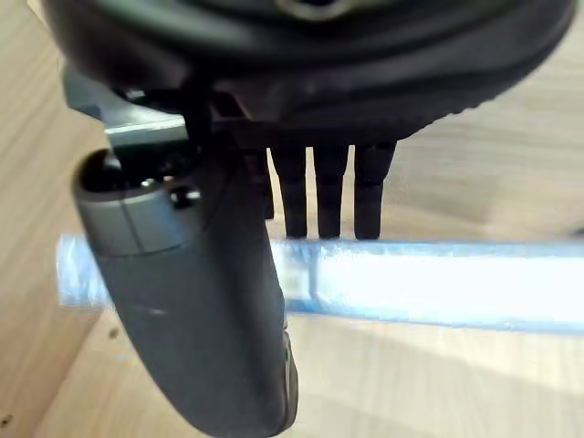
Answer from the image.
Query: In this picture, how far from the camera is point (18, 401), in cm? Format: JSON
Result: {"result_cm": 26.7}
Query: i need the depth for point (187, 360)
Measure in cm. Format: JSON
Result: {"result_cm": 6.1}
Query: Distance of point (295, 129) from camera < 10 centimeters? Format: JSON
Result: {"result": true}
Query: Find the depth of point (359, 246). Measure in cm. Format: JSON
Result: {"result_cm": 9.9}
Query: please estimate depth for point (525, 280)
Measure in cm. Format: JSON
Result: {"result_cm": 8.7}
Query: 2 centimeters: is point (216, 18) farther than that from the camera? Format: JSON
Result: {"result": true}
